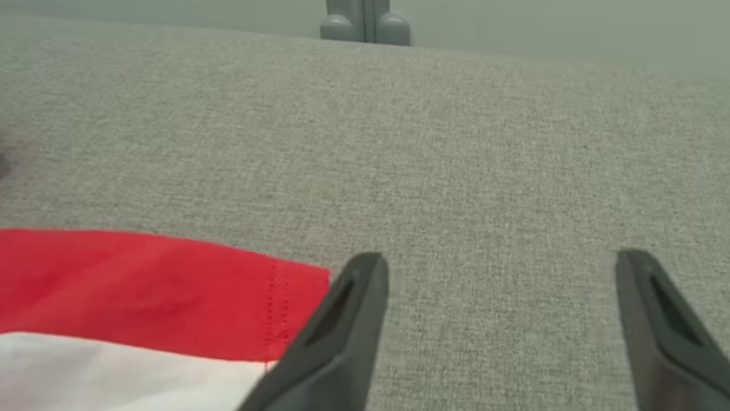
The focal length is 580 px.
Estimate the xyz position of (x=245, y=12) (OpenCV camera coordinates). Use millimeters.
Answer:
(-128, -214, 686)

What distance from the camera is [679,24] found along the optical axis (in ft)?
1.902

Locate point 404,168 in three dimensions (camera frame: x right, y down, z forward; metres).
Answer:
(0.017, -0.015, 0.248)

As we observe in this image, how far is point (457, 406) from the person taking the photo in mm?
165

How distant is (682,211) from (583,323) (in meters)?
0.080

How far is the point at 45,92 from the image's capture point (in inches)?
12.06

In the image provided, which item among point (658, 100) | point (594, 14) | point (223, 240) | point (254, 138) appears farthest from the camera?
point (594, 14)

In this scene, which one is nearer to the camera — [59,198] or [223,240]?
[223,240]

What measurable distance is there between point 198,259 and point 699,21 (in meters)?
0.597

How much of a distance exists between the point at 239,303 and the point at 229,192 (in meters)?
0.068

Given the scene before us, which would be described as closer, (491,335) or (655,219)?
(491,335)

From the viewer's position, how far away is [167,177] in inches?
9.79

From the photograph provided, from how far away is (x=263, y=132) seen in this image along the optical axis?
0.892 feet

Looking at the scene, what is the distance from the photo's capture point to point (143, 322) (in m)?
0.174

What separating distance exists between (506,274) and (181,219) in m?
0.120

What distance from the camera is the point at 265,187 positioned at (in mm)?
241

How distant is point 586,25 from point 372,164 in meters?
0.465

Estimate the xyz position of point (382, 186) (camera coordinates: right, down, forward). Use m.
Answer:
(0.008, -0.007, 0.240)

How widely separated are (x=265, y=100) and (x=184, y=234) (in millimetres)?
97

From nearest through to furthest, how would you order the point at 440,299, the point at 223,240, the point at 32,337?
the point at 32,337 < the point at 440,299 < the point at 223,240

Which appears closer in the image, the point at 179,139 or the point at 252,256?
the point at 252,256

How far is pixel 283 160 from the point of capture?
0.254m

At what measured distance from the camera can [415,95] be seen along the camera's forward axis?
0.298 metres
